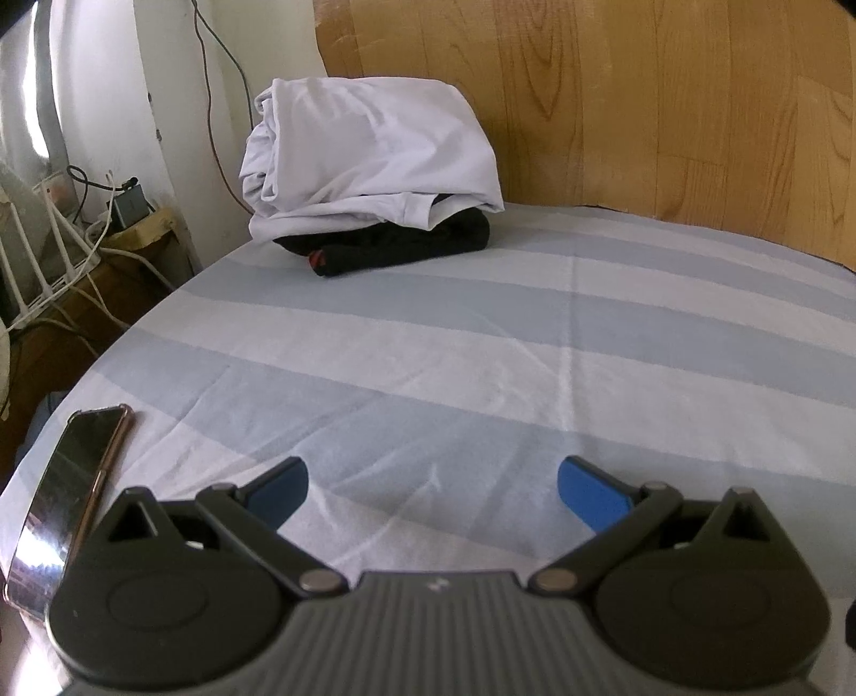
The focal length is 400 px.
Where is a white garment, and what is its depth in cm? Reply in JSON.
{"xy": [340, 153], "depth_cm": 30.3}
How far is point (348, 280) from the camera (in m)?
0.31
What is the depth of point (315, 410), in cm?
20.0
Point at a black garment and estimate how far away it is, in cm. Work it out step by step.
Location: (381, 245)
Edge pixels: (307, 256), (489, 228)
Size in the image = sqrt((489 - 307)^2 + (256 - 228)^2) = 184 px
Actual size ≈ 15.3 cm
Distance = focal length * actual size / size in the image = 400 * 15.3 / 184 = 33.3 cm
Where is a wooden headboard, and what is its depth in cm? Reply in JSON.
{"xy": [696, 112], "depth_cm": 29.5}
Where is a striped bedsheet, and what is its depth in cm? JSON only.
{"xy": [432, 392], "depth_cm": 20.1}
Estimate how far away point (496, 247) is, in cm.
33.2
